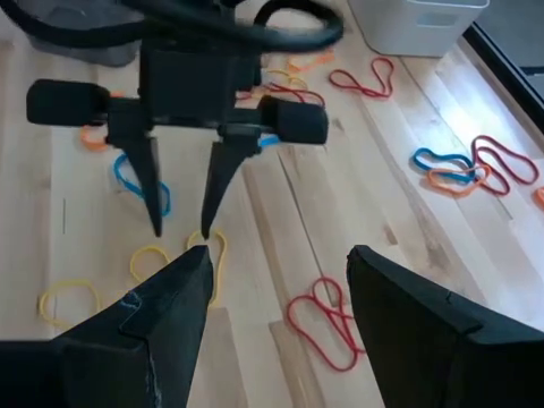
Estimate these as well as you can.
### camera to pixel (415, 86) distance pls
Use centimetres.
49.4 cm

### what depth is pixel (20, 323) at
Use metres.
0.260 m

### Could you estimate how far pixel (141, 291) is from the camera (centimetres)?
7.3 cm

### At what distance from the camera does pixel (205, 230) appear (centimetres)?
27.5 cm

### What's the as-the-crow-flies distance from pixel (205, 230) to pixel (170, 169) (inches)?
4.3 in

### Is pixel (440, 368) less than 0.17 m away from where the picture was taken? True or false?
true

